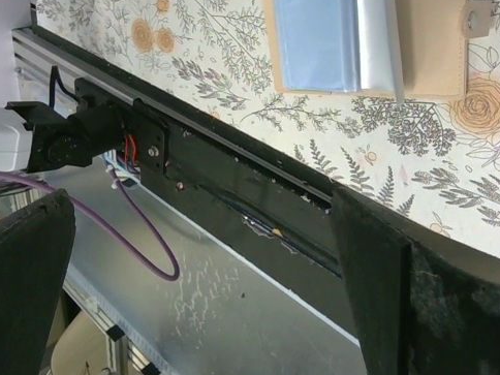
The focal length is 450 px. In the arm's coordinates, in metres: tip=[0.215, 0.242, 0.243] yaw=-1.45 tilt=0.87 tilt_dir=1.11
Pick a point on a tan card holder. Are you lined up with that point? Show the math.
Tan card holder: pixel (445, 19)
Spot straight below the gripper: (446, 62)
Offset right in the image ≈ -0.006 m
Offset up in the image ≈ 0.028 m
Image right, in the arm's axes = (cos(yaw), sin(yaw)) = (cos(-1.45), sin(-1.45)) = (0.121, -0.993)
Image up, in the arm's axes = (-sin(yaw), cos(yaw)) = (0.993, 0.121)
Move = offset right × image right + offset up × image up = -0.006 × (0.121, -0.993) + 0.028 × (0.993, 0.121) = (0.027, 0.009) m
New position = tip + move = (0.215, 0.242) + (0.027, 0.009) = (0.242, 0.251) m
Distance to move = √(0.027² + 0.009²) = 0.028 m
Lined up (within 0.02 m)? 0.028 ≥ 0.02, so no
